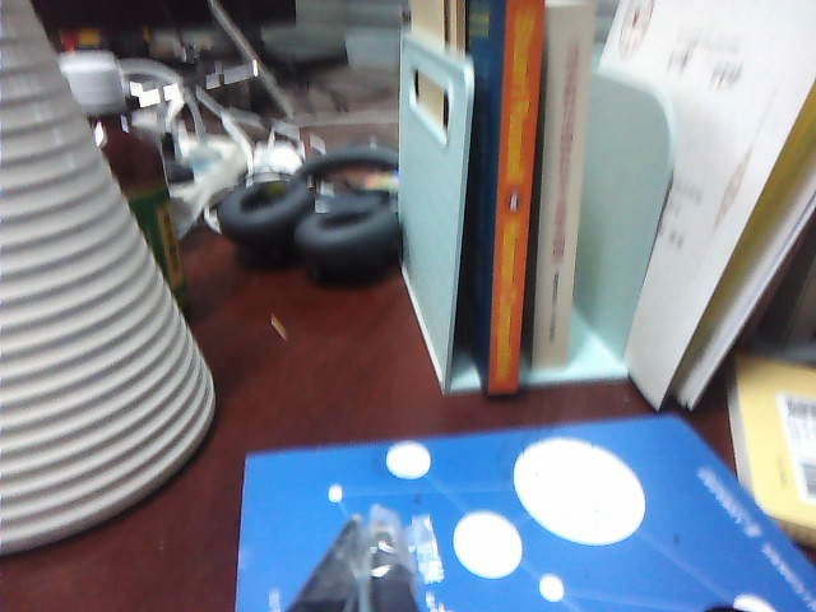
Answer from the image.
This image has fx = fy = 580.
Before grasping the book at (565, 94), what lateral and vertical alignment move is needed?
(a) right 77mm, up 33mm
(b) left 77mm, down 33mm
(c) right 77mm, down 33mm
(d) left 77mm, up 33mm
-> (a) right 77mm, up 33mm
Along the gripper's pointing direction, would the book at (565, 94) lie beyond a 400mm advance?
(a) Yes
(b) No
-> (b) No
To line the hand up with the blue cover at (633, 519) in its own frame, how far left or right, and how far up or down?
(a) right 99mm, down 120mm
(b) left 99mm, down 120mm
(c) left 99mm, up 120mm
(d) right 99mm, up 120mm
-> (a) right 99mm, down 120mm
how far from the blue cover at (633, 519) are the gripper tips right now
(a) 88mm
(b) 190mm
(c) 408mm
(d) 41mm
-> (b) 190mm
